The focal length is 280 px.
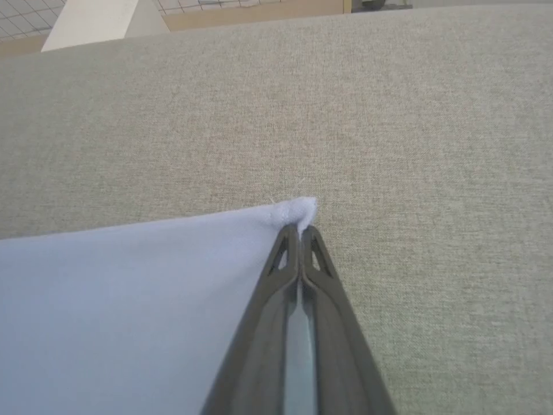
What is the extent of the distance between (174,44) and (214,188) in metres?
0.143

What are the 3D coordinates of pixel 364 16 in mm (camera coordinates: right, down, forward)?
(65, -141, 205)

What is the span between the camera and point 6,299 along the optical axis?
6.15 inches

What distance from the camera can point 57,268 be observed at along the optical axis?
157 millimetres

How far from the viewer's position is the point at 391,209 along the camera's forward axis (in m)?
0.144

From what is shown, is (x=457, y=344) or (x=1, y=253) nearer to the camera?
(x=457, y=344)

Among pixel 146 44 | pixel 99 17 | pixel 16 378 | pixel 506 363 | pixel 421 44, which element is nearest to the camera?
pixel 506 363

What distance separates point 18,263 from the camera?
159 millimetres

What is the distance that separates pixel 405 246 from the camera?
136 millimetres

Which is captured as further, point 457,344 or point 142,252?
point 142,252

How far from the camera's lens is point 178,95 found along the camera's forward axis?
20.1 cm

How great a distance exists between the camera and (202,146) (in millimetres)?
178

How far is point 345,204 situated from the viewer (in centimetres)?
14.8

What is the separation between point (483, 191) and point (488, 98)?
6.2cm

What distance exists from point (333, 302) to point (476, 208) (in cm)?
10.9

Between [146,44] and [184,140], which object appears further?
[146,44]

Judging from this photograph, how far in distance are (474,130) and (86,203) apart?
23.1 cm

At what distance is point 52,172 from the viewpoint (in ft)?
0.627

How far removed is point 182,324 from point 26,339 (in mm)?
88

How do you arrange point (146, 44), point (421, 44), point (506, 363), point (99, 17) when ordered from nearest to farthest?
point (506, 363) → point (421, 44) → point (146, 44) → point (99, 17)

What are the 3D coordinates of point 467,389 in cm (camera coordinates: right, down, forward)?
(7.9, 7.6, 11.2)

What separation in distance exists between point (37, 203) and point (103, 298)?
0.089 meters

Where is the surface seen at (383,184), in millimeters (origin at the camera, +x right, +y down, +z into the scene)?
(57, -12, 150)
